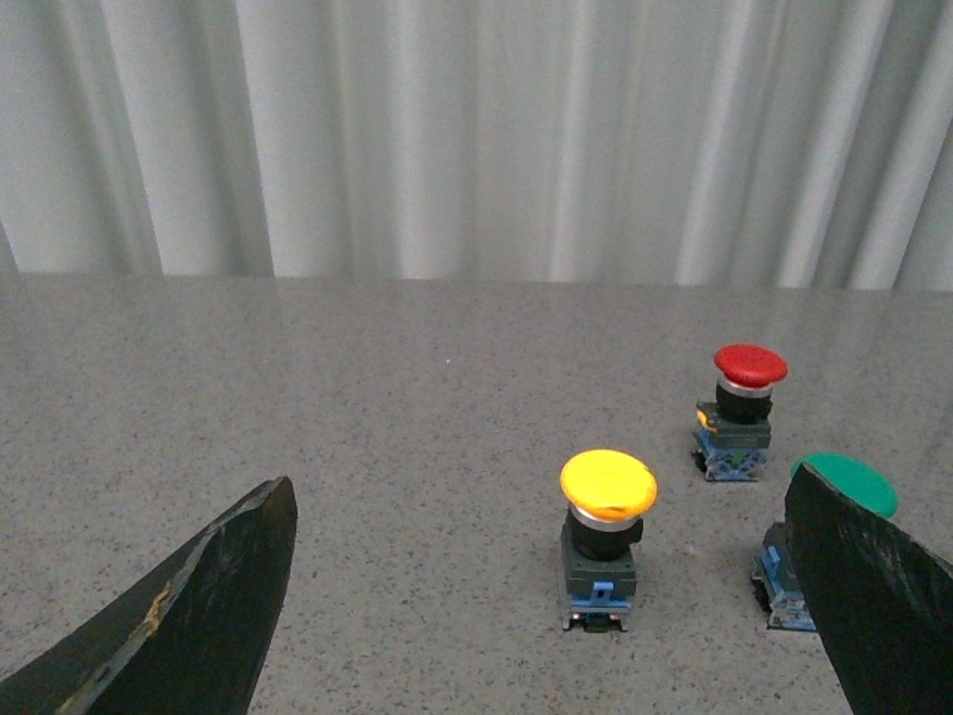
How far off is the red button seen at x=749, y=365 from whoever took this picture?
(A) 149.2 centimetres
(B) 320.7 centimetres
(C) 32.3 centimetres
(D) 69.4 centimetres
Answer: C
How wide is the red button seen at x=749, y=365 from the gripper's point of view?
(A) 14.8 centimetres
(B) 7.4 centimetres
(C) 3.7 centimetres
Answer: C
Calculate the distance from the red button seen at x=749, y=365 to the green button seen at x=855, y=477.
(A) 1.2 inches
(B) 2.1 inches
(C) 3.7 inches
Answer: C
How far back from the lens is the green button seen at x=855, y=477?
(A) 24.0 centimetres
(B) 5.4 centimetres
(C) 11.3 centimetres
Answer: A
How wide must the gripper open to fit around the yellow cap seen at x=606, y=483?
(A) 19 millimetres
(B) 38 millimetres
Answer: B
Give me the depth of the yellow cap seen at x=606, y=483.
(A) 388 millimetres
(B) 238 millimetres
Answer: B
